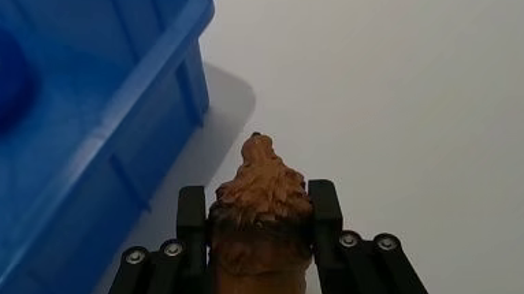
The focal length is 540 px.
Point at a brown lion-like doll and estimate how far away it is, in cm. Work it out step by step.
Location: (260, 214)
Edge pixels: (209, 224), (306, 234)
Apparent size = √((306 - 209)² + (234 - 224)²) = 98 px
Actual size ≈ 2.9 cm
Distance = focal length × actual size / apparent size = 540 × 2.9 / 98 = 16.0 cm
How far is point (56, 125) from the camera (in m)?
0.263
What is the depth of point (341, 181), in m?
0.236
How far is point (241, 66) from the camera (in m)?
0.282
